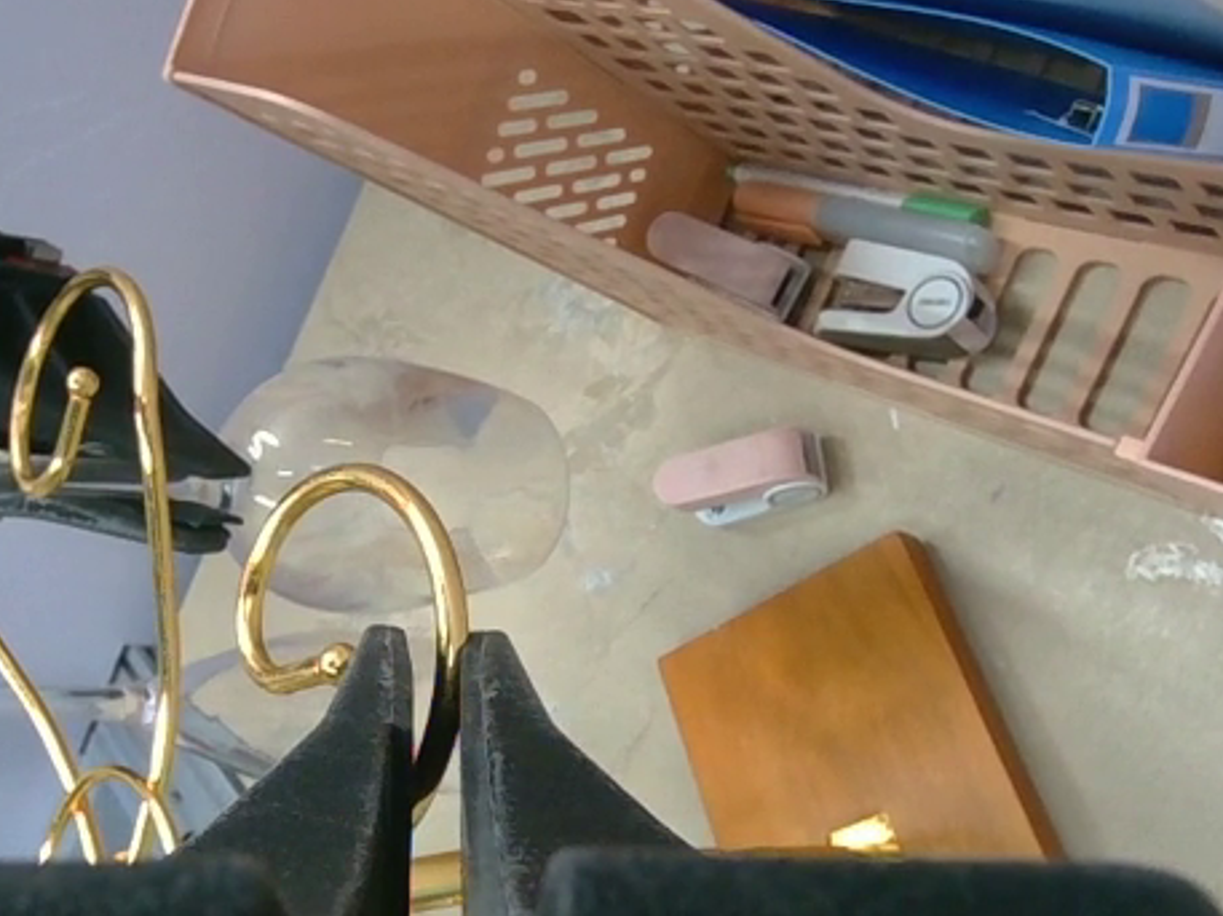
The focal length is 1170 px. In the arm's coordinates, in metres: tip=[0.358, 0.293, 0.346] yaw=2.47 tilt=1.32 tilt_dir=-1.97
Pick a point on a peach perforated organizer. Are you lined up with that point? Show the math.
Peach perforated organizer: pixel (426, 28)
Going straight down, the gripper lands at: (1201, 791)
Error right in the picture ≈ -0.147 m
Error up in the picture ≈ 0.269 m
Picture right, in the arm's axes = (cos(yaw), sin(yaw)) = (cos(2.47), sin(2.47)) = (-0.783, 0.622)
Picture up, in the arm's axes = (-sin(yaw), cos(yaw)) = (-0.622, -0.783)
Move = error right × picture right + error up × picture up = -0.147 × (-0.783, 0.622) + 0.269 × (-0.622, -0.783) = (-0.052, -0.302) m
New position = tip + move = (0.358, 0.293) + (-0.052, -0.302) = (0.306, -0.009) m
Length of the move = √((-0.052)² + (-0.302)²) = 0.306 m
Lined up (within 0.02 m)? 0.306 ≥ 0.02, so no
